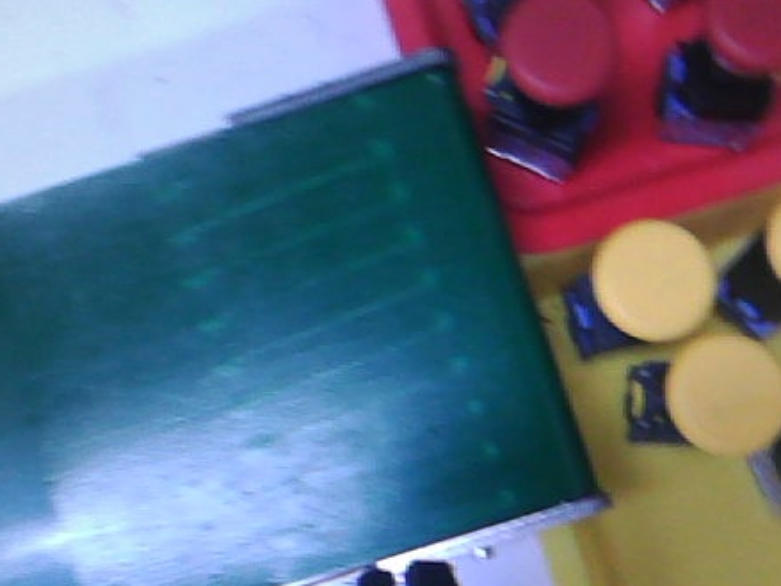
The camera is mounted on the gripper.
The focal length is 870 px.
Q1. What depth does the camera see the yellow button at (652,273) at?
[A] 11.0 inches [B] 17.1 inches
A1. [A] 11.0 inches

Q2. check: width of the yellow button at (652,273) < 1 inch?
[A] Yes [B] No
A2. [B] No

